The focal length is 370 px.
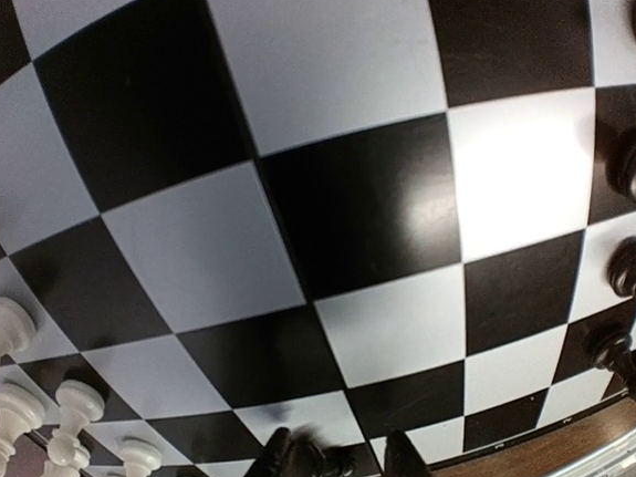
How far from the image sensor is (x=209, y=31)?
48 mm

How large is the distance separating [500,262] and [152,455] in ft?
0.398

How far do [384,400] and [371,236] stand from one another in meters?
0.053

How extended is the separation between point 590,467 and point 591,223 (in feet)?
0.907

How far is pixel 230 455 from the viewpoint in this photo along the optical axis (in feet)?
0.357

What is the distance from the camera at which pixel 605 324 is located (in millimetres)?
86

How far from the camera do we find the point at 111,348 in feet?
0.264

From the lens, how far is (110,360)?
0.083 meters

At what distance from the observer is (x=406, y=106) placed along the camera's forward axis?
0.055 m

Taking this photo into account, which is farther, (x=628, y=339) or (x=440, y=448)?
(x=440, y=448)

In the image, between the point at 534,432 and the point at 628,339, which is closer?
the point at 628,339

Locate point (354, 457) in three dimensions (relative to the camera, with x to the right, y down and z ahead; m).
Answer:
(0.012, 0.075, 0.112)

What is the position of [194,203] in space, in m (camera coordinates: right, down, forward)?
(-0.022, -0.006, 0.062)

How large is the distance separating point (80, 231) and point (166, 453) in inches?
3.49

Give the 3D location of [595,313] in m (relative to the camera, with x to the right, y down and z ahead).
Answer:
(0.078, 0.021, 0.083)

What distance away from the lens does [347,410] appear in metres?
0.096

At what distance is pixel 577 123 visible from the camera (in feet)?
0.184

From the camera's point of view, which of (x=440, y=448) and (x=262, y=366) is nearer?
(x=262, y=366)

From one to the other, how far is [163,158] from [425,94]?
0.044 metres

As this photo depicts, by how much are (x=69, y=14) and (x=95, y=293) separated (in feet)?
0.184

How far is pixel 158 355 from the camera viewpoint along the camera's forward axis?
0.269 ft

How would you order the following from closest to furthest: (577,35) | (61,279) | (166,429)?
(577,35) → (61,279) → (166,429)

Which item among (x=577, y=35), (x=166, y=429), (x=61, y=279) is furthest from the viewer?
(x=166, y=429)
